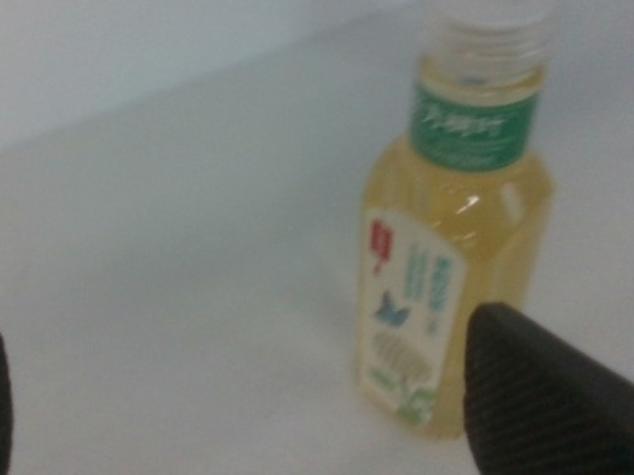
**Looking at this frame, how far are the fingertips from the bottle at x=457, y=194 in centimeters? A rough figure will do. Digits only.**
17

